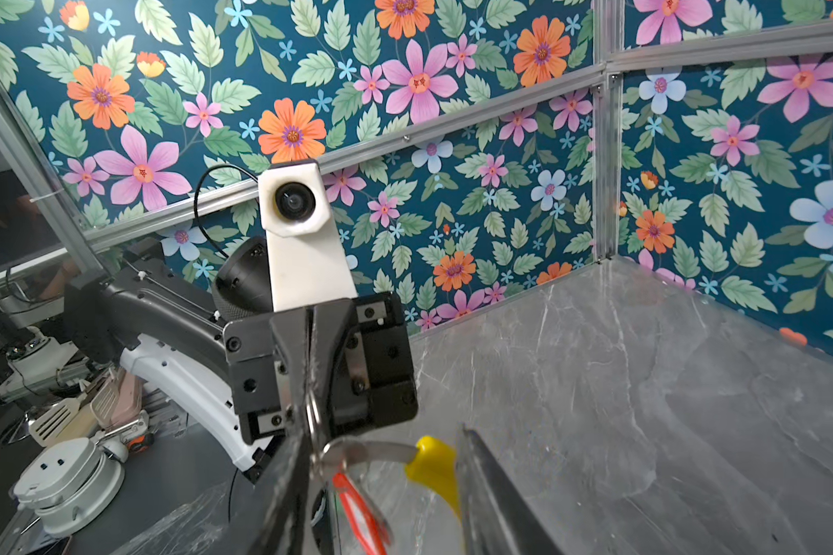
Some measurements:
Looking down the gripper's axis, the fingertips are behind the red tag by 1.2 centimetres.
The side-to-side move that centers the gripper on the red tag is 1.1 centimetres to the left.
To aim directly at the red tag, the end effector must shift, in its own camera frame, down.
